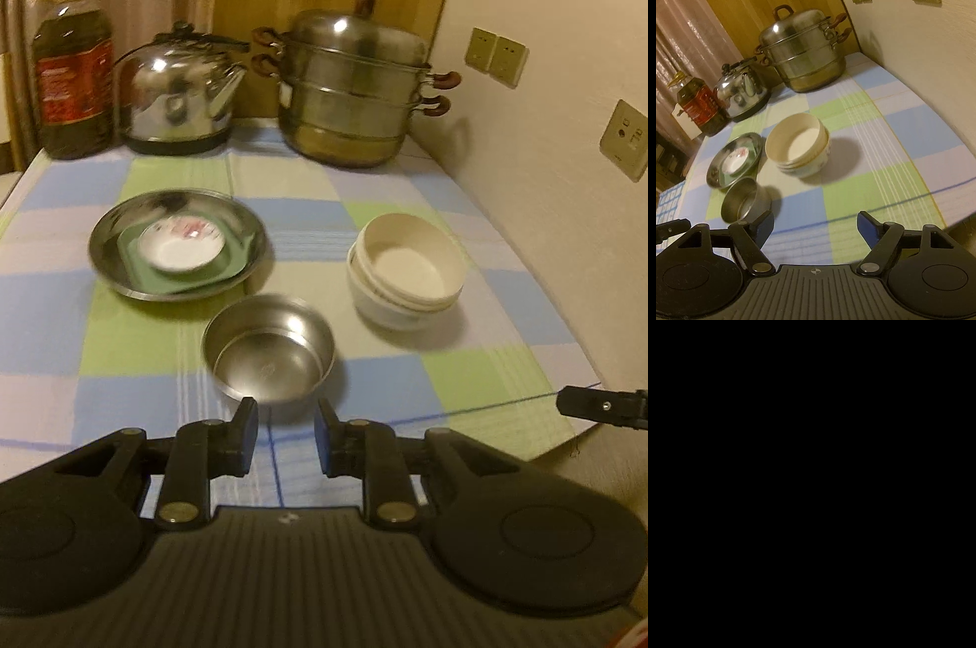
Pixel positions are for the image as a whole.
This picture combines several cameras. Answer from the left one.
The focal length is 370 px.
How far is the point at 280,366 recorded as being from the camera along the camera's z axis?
0.351 meters

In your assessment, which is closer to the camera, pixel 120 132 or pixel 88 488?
pixel 88 488

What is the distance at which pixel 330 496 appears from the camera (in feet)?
0.928

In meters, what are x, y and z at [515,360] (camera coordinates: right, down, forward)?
(0.243, 0.046, 0.425)

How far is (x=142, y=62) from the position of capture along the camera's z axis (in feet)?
1.530

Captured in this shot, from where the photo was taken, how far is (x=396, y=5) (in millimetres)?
597

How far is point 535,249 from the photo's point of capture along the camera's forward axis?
21.92 inches

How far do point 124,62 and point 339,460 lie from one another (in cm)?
72.6

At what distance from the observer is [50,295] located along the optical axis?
339 millimetres

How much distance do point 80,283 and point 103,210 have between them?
153 mm

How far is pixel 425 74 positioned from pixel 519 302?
42.6 centimetres

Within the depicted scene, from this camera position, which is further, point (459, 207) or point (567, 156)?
point (459, 207)

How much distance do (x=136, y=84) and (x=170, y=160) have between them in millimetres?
161

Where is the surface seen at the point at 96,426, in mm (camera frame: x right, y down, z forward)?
(-195, 91, 271)

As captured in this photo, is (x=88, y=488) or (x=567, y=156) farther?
(x=567, y=156)

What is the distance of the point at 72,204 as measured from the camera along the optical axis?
1.470 ft

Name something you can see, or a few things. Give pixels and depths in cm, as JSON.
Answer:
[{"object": "green dish", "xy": [179, 282], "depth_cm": 39.6}, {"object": "small white saucer", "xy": [181, 245], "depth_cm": 43.3}, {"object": "steel bowl", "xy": [268, 350], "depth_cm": 35.9}, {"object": "checkered table", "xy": [24, 350], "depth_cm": 29.0}, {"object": "steel plate", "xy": [109, 259], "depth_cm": 36.6}]

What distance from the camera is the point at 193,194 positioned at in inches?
18.16
